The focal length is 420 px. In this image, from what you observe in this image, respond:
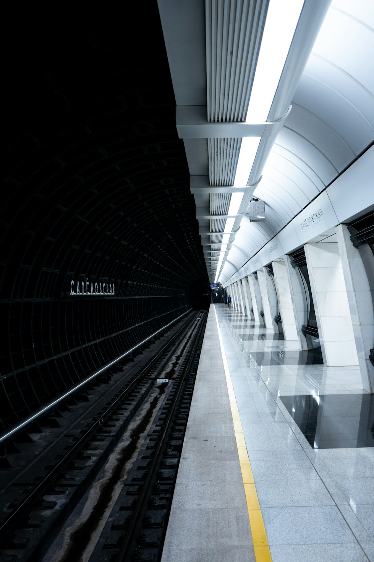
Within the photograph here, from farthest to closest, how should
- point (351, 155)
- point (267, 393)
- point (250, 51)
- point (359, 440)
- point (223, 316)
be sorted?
1. point (223, 316)
2. point (267, 393)
3. point (351, 155)
4. point (359, 440)
5. point (250, 51)

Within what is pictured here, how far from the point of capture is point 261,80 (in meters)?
3.73

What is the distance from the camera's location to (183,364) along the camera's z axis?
1564 cm

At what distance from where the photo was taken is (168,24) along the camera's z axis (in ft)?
11.3

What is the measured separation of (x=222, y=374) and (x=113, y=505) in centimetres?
532

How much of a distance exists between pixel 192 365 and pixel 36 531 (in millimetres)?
10478

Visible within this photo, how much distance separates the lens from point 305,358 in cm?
1270

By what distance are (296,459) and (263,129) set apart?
3.80 meters

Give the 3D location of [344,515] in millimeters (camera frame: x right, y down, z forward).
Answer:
(1355, 2021, 3639)

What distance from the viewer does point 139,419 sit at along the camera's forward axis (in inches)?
354

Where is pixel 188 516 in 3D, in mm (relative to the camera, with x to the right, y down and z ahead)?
(13, 2047, 3666)

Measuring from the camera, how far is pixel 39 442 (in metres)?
7.39

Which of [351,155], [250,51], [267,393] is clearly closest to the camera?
[250,51]

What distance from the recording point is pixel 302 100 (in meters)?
6.75

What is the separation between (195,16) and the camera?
3.31m

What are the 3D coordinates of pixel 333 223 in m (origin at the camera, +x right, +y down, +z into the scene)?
(2.99, -1.17, 8.59)

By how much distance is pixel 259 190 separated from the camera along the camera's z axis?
1266cm

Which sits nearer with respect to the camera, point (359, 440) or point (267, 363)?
point (359, 440)

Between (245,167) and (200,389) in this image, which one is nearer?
(245,167)

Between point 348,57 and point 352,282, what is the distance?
4147 millimetres

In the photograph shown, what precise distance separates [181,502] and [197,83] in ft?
13.3

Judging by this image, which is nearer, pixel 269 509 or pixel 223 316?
pixel 269 509

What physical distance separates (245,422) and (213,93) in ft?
15.1
